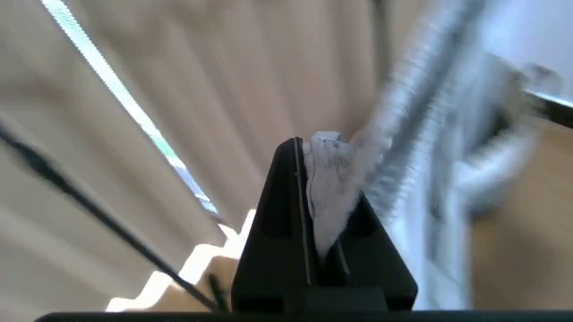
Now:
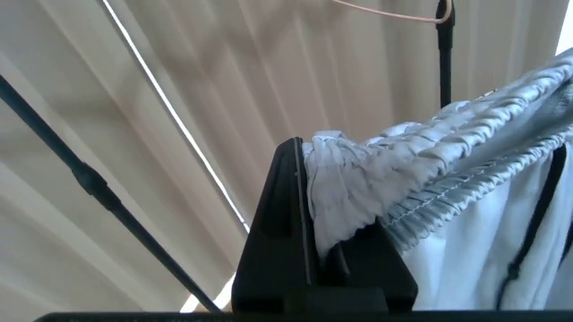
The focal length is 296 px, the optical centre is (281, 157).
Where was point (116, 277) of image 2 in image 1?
[73, 266]
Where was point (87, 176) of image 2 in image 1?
[34, 162]
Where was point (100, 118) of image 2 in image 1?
[35, 99]
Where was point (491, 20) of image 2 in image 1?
out of view
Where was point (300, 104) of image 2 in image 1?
[250, 77]
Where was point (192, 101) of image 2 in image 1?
[139, 77]
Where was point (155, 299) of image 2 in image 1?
[118, 283]
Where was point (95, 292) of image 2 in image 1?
[51, 285]
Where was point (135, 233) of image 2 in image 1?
[92, 214]
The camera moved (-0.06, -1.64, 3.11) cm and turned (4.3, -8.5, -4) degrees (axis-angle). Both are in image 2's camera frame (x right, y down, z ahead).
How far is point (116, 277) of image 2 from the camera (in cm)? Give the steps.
Same point in image 1: (73, 266)
Lens distortion: small
Without the rotation = (73, 266) rotated by (-4.3, 8.5, 4) degrees = (121, 268)
Parallax in y = 268 − 277 = -9 px, too small to triangulate
Estimated depth ≈ 95.0 cm
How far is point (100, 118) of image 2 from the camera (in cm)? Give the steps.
Same point in image 1: (35, 99)
Lens distortion: small
Without the rotation = (35, 99) rotated by (-4.3, 8.5, 4) degrees = (107, 113)
Parallax in x = 107 − 100 = 7 px, too small to triangulate
Estimated depth ≈ 70.0 cm
